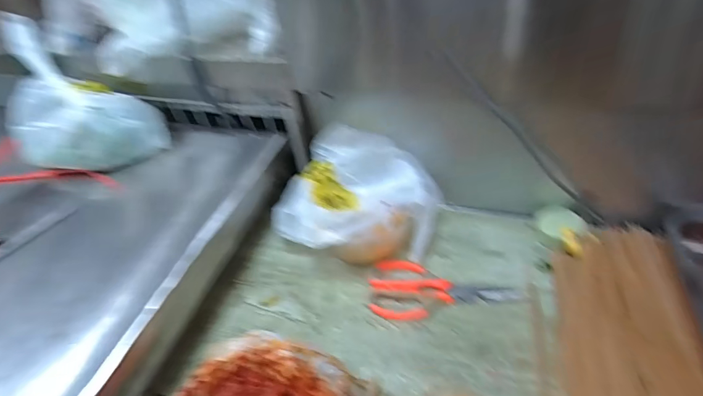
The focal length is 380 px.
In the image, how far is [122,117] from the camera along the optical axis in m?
0.587

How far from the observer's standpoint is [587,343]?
0.441 meters

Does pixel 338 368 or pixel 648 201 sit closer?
pixel 338 368

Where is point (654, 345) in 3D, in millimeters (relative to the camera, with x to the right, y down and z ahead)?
(343, 167, 417)

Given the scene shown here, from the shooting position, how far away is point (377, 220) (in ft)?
1.723

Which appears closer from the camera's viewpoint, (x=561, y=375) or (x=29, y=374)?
(x=29, y=374)

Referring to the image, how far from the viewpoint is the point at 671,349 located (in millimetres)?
407

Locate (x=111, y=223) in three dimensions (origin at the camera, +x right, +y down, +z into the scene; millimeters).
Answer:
(-346, 37, 551)

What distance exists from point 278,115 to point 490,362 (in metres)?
0.460

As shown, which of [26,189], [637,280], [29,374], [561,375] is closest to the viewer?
[29,374]

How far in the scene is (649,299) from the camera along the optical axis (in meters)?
0.432

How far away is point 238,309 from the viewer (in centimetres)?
52.0

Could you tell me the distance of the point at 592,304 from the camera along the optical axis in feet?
1.510

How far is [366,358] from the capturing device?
45.3 cm

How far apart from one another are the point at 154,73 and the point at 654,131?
718 mm

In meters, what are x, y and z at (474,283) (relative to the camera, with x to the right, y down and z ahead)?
(0.171, 0.119, 0.516)

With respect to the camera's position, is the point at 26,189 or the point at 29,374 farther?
the point at 26,189

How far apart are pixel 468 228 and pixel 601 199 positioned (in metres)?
0.198

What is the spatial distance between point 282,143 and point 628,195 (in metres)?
0.514

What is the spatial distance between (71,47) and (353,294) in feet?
2.061

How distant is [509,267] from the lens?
52.7 centimetres

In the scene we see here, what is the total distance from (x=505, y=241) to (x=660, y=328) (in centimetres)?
20.2

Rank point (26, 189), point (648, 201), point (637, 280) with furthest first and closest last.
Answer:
point (26, 189)
point (648, 201)
point (637, 280)
